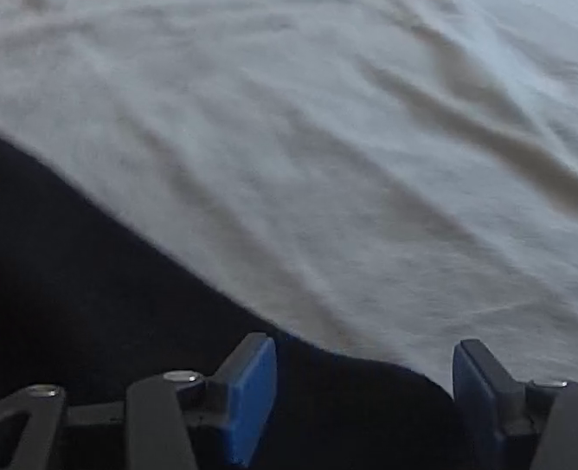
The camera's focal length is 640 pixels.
How far into the scene is the spot at column 408, row 43, counting from the camera (millimetres)?
Answer: 340 mm.
Roughly how far is the spot at column 327, row 466 from the spot at column 51, row 59 in the actual scene (millimetres)?
Answer: 269 mm.
Would you say the spot at column 514, row 112 sits under 400 mm away from the camera?
Answer: Yes.
From where the camera stands, is the spot at column 51, row 59 or the spot at column 327, row 466 closer?
Answer: The spot at column 327, row 466.
Relative to the spot at column 242, row 173, how far back does the spot at column 324, row 0 sit (millimetres)?
Answer: 143 mm.
